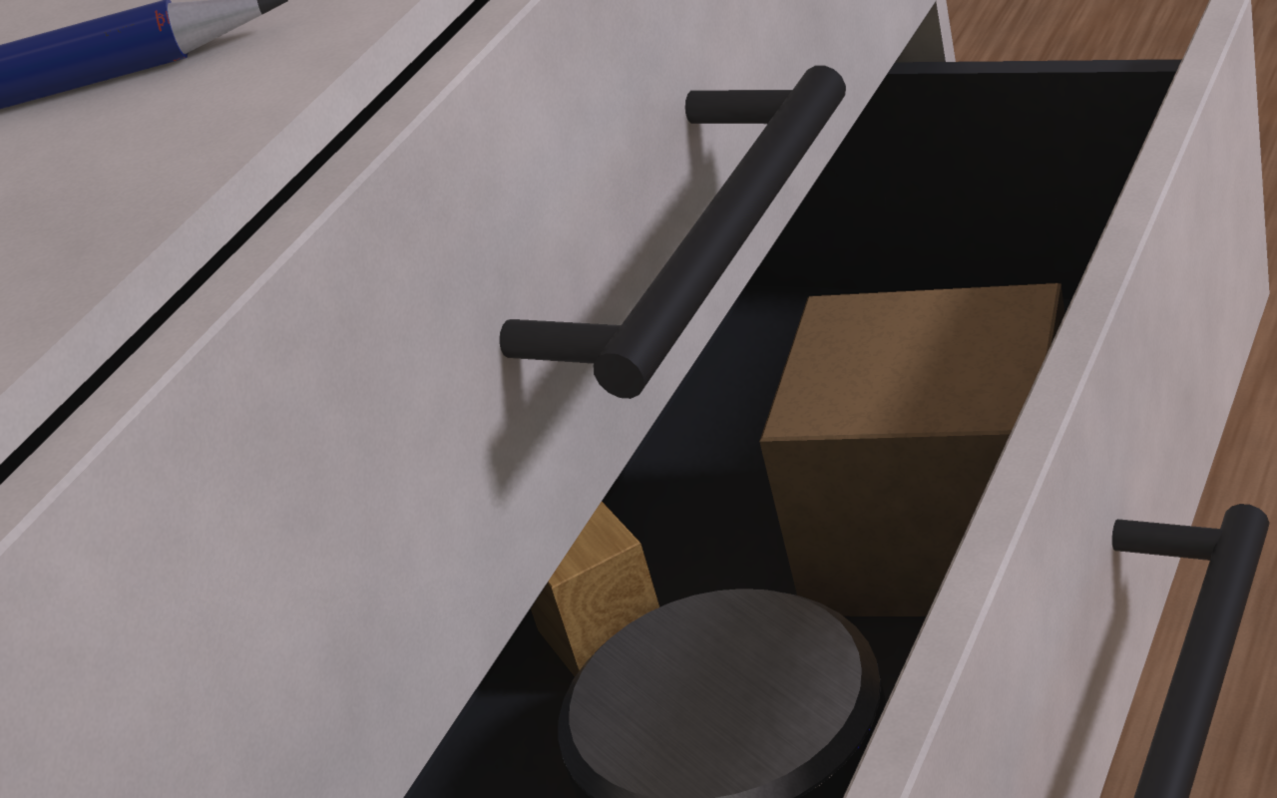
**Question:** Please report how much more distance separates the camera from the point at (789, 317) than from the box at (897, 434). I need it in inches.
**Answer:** approx. 7.1 inches

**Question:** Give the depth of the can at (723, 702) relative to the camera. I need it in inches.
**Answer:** approx. 20.1 inches

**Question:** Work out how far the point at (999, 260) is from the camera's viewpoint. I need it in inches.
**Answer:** approx. 27.0 inches

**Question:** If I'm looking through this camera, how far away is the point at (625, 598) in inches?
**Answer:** approx. 22.4 inches

